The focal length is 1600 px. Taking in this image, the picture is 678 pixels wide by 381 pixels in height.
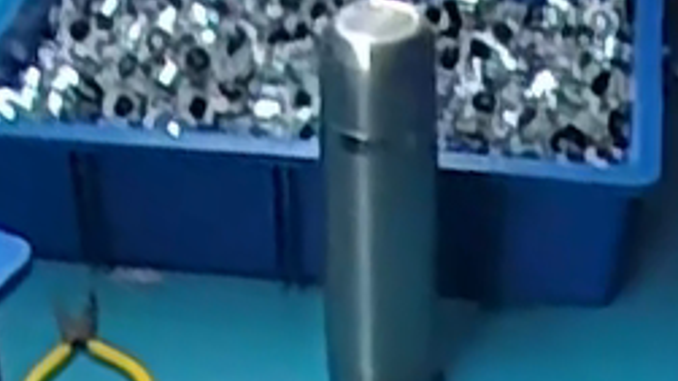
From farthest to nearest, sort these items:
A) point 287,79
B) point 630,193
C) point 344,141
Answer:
point 287,79
point 630,193
point 344,141

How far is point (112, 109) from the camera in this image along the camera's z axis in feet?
3.229

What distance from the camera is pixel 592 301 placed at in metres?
0.949

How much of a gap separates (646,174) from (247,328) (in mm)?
251

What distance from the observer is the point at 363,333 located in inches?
34.74

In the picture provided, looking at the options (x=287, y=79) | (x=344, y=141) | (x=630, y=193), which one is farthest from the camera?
(x=287, y=79)

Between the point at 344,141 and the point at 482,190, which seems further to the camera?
the point at 482,190

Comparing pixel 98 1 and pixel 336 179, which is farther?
pixel 98 1

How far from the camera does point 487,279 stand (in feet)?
3.072

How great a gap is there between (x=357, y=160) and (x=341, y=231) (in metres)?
0.055

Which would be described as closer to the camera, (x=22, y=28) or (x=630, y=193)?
(x=630, y=193)

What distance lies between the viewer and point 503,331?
0.952 m

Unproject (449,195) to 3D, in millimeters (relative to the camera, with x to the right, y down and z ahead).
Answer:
(62, 3, 895)

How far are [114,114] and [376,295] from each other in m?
0.221

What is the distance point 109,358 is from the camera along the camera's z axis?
92.9 cm

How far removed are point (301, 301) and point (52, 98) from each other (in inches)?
7.71

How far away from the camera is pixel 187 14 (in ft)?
3.431

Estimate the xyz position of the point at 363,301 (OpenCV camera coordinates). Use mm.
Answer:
(13, 60, 866)

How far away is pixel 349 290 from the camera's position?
866 mm

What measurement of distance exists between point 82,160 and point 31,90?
3.75 inches

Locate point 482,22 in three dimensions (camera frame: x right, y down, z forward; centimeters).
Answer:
(9.6, -11.3, 107.9)

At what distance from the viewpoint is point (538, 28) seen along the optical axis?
108.1 centimetres

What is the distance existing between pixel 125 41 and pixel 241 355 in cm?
22.4
